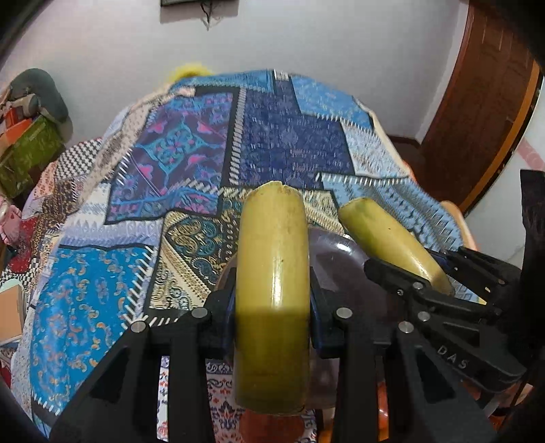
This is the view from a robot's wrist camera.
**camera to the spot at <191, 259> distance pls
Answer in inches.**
8.0 in

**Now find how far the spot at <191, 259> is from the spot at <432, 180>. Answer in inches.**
83.8 in

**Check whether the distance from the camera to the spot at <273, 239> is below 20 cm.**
yes

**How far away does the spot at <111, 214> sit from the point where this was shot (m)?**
0.252 m

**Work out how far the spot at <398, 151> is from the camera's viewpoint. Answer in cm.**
162.5 cm

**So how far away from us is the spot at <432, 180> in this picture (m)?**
1.552 m

